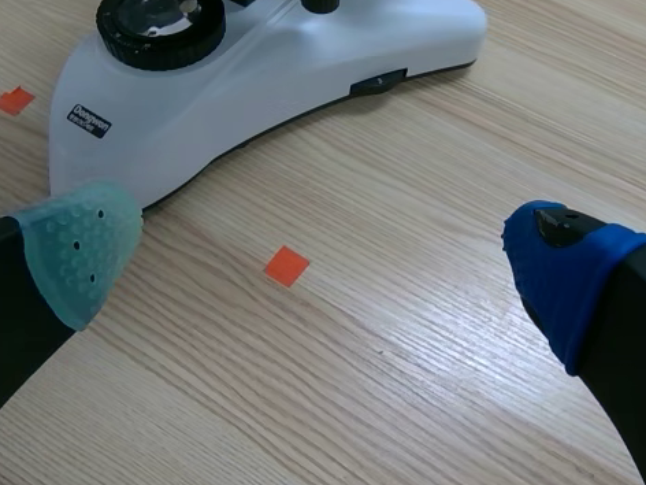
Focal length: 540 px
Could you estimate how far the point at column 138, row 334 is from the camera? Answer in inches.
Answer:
About 11.3 inches
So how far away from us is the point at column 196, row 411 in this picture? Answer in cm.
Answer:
About 27.1 centimetres
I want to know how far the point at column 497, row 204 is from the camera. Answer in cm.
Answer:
About 32.8 centimetres
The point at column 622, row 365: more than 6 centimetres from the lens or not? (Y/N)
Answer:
Y
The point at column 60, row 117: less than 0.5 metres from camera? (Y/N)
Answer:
Y
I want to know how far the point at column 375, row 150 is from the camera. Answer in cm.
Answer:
About 34.4 centimetres
